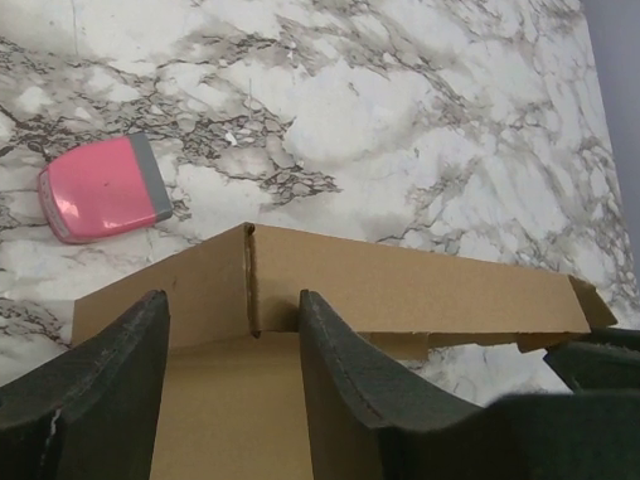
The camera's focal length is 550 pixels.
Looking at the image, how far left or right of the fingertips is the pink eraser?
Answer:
6.1 cm to the left
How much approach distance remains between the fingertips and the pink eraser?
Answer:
About 8.9 cm
